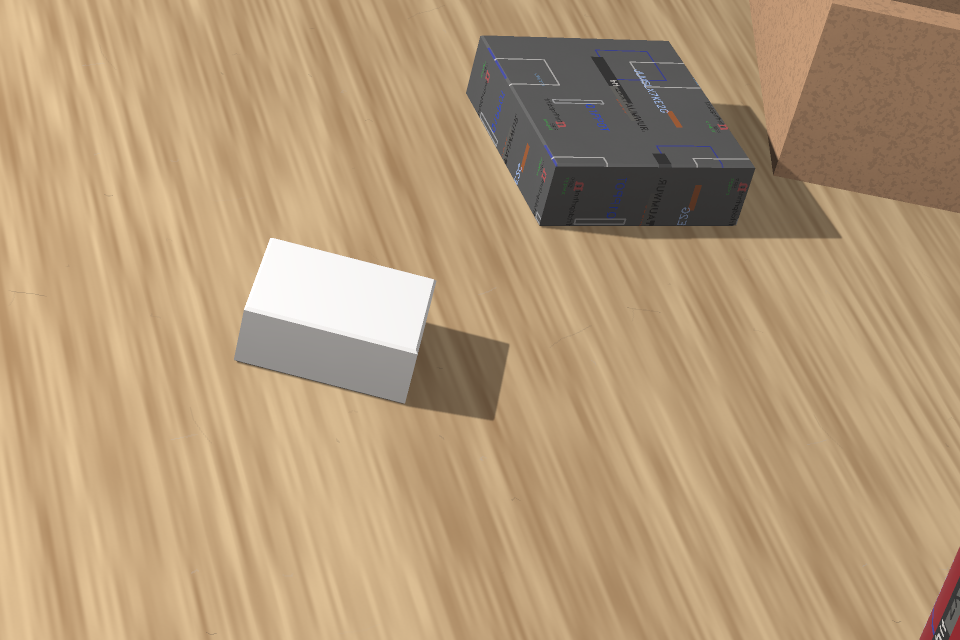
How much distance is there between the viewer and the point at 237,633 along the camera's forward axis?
68.3cm

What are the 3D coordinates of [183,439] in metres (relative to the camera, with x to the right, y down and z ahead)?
(-0.088, 0.035, 0.744)

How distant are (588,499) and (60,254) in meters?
0.189

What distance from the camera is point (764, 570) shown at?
75.4 centimetres

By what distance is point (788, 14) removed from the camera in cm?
97.4

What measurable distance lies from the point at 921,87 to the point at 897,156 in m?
0.030

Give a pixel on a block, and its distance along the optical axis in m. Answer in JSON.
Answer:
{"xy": [335, 320], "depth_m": 0.772}

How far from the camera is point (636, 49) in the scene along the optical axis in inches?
37.21

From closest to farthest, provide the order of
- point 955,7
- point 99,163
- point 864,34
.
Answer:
point 99,163 < point 864,34 < point 955,7

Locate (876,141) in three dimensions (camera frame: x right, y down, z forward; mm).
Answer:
(148, -67, 936)

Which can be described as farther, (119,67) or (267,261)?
(119,67)

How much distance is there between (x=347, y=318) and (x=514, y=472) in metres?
0.070

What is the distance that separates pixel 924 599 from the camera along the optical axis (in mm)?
760

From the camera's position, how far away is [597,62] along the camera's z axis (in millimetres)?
930

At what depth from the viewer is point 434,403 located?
0.785 meters

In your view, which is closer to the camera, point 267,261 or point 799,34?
point 267,261

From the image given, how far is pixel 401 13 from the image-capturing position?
98.3cm

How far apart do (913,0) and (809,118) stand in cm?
18.1
